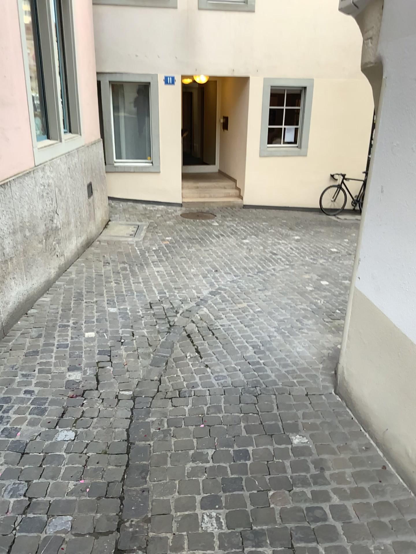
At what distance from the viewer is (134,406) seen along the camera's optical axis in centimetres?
281

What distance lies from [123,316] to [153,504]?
7.60 feet

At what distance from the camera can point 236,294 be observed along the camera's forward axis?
487cm

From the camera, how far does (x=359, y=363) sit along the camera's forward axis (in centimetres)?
265

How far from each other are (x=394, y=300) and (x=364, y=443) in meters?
0.78

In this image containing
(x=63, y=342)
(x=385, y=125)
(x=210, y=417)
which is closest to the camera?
(x=385, y=125)

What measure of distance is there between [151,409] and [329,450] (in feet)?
3.44

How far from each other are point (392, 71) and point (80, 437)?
248 centimetres

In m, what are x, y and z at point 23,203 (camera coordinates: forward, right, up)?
(4.02, -1.59, 0.59)

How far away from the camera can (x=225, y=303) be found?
15.2ft

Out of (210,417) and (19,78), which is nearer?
(210,417)

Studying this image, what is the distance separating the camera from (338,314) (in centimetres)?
447

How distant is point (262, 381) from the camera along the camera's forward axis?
3.11 meters

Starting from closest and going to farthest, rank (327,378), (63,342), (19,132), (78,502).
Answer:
(78,502) → (327,378) → (63,342) → (19,132)

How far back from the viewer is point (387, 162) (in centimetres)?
235

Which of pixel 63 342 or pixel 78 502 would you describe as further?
pixel 63 342

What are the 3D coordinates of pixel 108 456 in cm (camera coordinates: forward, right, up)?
(236, -50, -94)

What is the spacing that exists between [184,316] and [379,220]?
2264 millimetres

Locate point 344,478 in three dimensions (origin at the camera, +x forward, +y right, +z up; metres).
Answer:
(2.19, 0.65, -0.98)

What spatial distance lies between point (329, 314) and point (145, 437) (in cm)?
251

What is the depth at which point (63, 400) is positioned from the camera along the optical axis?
2840mm

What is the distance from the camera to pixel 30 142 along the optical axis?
4148mm
